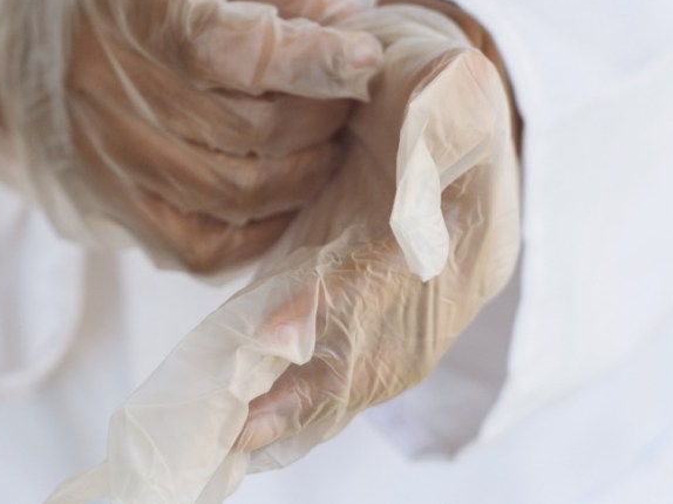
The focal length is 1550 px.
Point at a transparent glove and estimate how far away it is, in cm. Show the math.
Pixel: (338, 284)
Opposite edges: (158, 502), (500, 80)
Size in the image = √((500 − 158)² + (502 − 80)²) = 543 px
Physical size ≈ 15.5 cm
Depth = focal length × physical size ÷ size in the image = 1550 × 15.5 ÷ 543 = 44.2 cm
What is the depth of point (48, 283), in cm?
62.7
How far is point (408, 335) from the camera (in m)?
0.463
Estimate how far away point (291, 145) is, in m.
0.514
